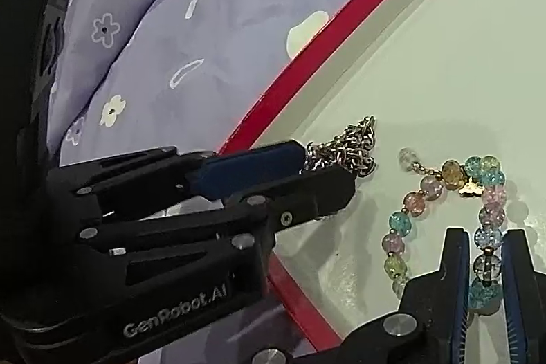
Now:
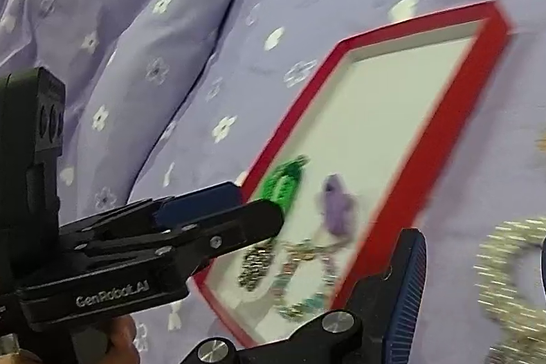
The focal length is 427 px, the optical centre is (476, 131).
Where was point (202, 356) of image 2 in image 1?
on the gripper
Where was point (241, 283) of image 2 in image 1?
hidden
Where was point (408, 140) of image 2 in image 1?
out of view
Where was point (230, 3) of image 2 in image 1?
out of view
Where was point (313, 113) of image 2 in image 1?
out of view
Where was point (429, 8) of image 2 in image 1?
out of view
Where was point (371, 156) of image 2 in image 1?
out of view
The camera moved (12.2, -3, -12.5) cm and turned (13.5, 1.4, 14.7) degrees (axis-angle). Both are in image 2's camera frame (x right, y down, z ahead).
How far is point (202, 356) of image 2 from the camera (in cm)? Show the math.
Same point in image 1: it moves with the camera, so can't triangulate
Depth by eye ~ 6.1 cm
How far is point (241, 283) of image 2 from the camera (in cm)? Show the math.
Same point in image 1: hidden, so can't triangulate
Depth by eye ~ 30.0 cm
